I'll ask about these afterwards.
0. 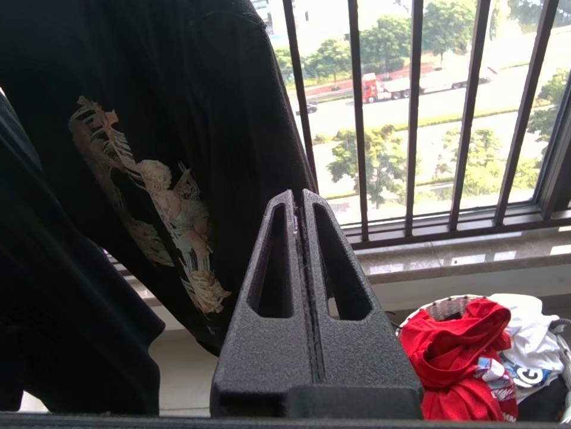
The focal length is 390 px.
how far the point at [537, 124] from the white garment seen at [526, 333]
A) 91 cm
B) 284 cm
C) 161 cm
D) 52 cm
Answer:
D
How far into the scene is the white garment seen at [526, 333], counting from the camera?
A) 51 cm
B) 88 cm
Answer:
B
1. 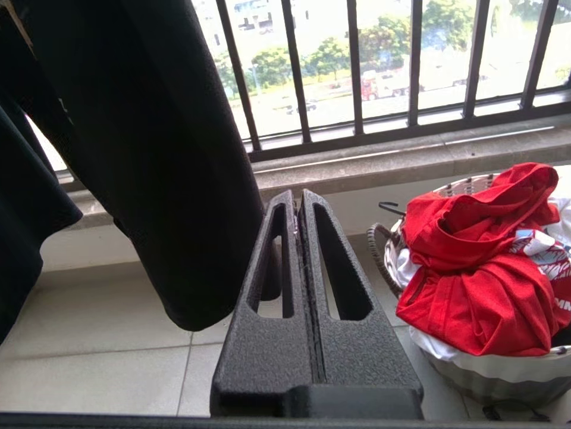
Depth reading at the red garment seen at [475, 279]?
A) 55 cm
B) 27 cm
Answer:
A
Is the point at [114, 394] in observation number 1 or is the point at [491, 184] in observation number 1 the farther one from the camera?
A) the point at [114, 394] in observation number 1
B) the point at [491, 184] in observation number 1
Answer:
A
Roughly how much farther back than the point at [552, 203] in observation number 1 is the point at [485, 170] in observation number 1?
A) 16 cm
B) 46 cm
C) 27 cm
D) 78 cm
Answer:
C
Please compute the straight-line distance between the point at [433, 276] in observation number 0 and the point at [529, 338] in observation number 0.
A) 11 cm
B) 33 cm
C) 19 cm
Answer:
B
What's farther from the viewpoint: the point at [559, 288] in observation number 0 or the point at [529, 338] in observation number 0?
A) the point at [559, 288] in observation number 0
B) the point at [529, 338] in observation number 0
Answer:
A
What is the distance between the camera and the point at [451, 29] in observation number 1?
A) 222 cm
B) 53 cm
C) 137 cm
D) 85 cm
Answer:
D
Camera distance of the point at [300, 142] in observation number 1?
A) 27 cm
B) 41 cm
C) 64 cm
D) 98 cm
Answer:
D
